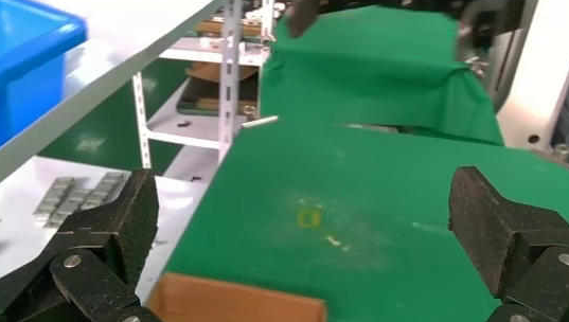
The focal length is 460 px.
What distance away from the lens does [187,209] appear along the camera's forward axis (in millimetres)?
827

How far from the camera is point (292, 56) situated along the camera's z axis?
1.43 meters

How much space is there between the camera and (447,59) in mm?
1414

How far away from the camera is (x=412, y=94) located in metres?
1.44

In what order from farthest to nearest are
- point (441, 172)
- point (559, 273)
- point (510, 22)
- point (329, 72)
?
point (329, 72), point (441, 172), point (510, 22), point (559, 273)

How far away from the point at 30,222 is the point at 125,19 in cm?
46.2

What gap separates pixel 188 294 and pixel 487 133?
113.5cm

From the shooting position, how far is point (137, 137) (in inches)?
94.23

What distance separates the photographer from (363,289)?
57.4 centimetres

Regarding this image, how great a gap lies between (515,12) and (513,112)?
6.317ft

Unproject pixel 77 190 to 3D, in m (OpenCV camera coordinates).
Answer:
(-0.384, 0.054, 0.844)

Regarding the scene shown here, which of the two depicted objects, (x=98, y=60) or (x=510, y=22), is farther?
(x=98, y=60)

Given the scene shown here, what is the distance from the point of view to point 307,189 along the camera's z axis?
74.9 centimetres

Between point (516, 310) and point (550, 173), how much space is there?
2.843 feet

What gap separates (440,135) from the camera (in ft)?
4.69

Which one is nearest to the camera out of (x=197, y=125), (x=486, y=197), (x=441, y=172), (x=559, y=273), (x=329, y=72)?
(x=559, y=273)

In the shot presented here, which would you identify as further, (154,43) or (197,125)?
(197,125)

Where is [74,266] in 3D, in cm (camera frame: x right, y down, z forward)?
(-4.7, 2.3, 10.1)

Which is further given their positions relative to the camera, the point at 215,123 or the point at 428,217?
the point at 215,123

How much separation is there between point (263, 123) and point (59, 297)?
0.83 metres

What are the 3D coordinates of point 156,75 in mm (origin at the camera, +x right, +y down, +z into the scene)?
(-834, -555, 2957)

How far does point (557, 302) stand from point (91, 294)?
92 millimetres

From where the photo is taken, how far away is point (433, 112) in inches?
57.08
